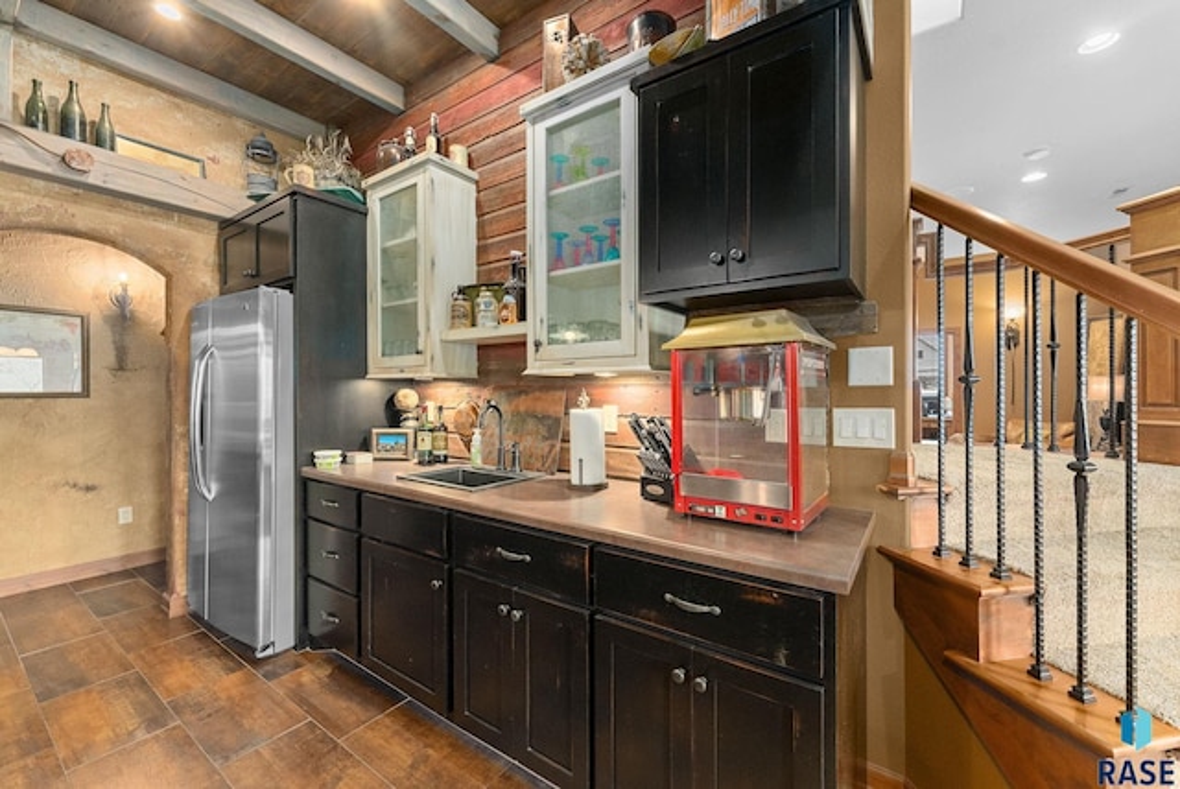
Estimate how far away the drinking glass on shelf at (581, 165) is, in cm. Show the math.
Opposite edges: (580, 144), (578, 181)
Real size: about 15.5 cm
Size in the image = sqrt((580 - 578)^2 + (181 - 144)^2) = 37 px
Focal length: about 490 px
Depth = focal length * real size / size in the image = 490 * 15.5 / 37 = 205.3 cm
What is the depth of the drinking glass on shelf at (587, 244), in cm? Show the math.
Opposite edges: (587, 224), (587, 263)
Real size: about 16.4 cm
Size in the image = 263 - 224 = 39 px
Depth = focal length * real size / size in the image = 490 * 16.4 / 39 = 206.1 cm
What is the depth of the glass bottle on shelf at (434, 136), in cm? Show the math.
Opposite edges: (436, 112), (436, 153)
Real size: about 24.5 cm
Size in the image = 153 - 112 = 41 px
Depth = focal length * real size / size in the image = 490 * 24.5 / 41 = 292.8 cm
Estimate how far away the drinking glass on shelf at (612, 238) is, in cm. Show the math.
Opposite edges: (611, 217), (613, 260)
Real size: about 17.4 cm
Size in the image = sqrt((613 - 611)^2 + (260 - 217)^2) = 43 px
Depth = focal length * real size / size in the image = 490 * 17.4 / 43 = 198.3 cm
